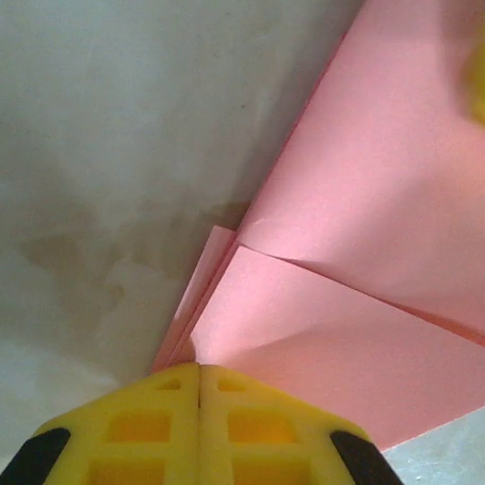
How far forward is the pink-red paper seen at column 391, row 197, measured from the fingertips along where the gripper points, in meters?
0.016 meters

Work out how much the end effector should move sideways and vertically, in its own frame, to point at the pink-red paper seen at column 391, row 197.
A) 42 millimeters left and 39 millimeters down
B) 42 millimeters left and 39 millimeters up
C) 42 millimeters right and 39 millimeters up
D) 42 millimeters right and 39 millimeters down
C) 42 millimeters right and 39 millimeters up

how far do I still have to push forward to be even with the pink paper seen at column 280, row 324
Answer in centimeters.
0.6 centimeters

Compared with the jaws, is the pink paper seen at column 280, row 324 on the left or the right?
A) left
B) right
B) right

